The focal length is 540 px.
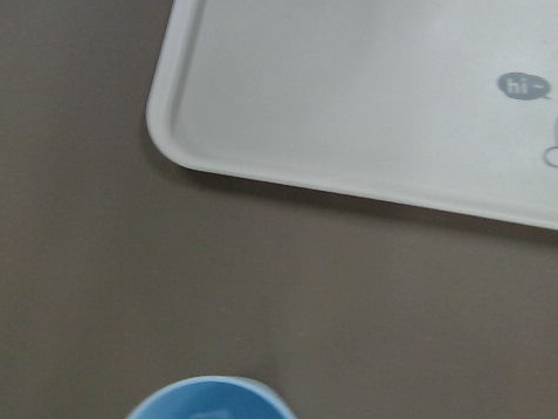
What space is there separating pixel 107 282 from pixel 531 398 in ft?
0.738

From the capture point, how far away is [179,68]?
311 millimetres

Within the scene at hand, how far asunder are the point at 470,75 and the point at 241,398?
213mm

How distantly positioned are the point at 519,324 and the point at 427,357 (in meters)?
0.050

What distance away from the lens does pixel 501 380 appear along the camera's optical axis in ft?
0.903

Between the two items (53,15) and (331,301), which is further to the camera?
(53,15)

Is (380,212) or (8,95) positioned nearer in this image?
(380,212)

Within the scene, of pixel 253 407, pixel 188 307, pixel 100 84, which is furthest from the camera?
pixel 100 84

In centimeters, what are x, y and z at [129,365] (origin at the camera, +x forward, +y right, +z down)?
(28.5, -7.8, 8.2)

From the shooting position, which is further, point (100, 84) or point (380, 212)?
point (100, 84)

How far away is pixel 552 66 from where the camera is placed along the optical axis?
0.303 m

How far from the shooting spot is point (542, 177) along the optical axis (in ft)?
0.955

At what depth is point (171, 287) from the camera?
291 millimetres

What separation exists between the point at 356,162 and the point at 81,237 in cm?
15.8

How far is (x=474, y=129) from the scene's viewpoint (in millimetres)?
298

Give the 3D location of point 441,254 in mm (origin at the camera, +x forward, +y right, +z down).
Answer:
(288, 85, 24)

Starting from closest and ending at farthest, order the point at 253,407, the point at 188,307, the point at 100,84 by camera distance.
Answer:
1. the point at 253,407
2. the point at 188,307
3. the point at 100,84

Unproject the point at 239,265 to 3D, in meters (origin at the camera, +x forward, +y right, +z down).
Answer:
(0.292, -0.021, 0.030)

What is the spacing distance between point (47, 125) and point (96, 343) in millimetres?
129

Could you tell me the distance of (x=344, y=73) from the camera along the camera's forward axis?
30.8cm

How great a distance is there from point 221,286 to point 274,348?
0.042 meters

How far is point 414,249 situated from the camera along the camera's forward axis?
289mm

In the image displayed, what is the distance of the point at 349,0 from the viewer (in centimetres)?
31.6
